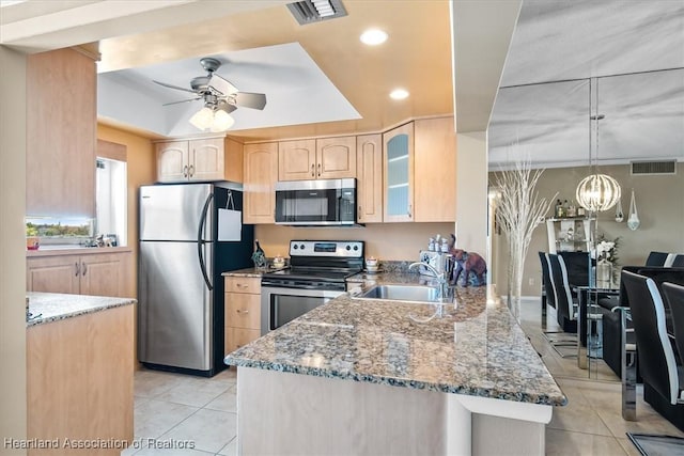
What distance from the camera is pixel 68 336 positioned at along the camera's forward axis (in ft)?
5.57

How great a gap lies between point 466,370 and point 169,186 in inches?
123

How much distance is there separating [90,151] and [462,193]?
90.9 inches

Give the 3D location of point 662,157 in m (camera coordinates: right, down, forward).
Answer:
(2.96, -0.65, 3.39)

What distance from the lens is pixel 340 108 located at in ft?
9.57

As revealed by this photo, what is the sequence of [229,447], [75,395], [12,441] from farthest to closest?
[229,447] > [75,395] > [12,441]

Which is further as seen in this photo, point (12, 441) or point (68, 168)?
point (68, 168)

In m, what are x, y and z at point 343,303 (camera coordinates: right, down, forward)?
(0.01, 0.39, 1.89)

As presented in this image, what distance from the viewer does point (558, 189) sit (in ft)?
11.4

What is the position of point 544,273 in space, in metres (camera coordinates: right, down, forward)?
(2.29, 0.52, 4.14)

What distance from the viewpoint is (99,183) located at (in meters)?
3.31

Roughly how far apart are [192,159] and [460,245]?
255cm

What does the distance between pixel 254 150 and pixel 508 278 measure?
108 inches

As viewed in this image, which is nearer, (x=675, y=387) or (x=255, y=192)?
(x=675, y=387)

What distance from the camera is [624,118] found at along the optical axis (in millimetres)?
3467

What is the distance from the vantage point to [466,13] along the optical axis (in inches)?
42.6

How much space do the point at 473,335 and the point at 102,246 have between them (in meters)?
3.12

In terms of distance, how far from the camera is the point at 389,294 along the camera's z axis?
260 cm

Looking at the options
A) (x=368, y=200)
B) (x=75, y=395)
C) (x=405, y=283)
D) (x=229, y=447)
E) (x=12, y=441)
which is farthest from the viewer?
(x=368, y=200)

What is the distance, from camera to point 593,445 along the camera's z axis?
221cm

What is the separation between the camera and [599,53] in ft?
8.54

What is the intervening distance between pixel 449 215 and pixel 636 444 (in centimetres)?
181
